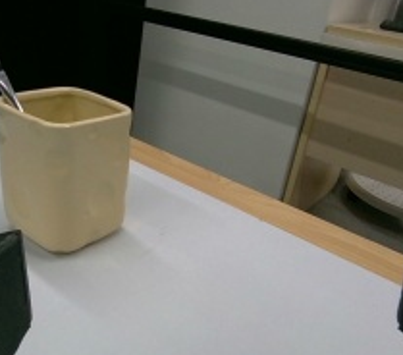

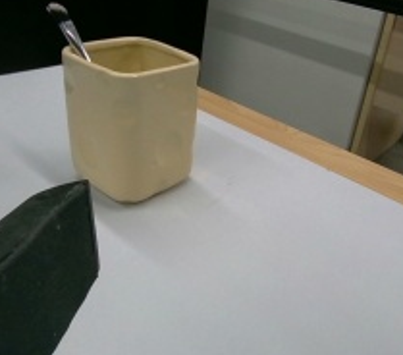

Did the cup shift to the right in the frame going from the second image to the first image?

no

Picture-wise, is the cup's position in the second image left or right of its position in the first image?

right

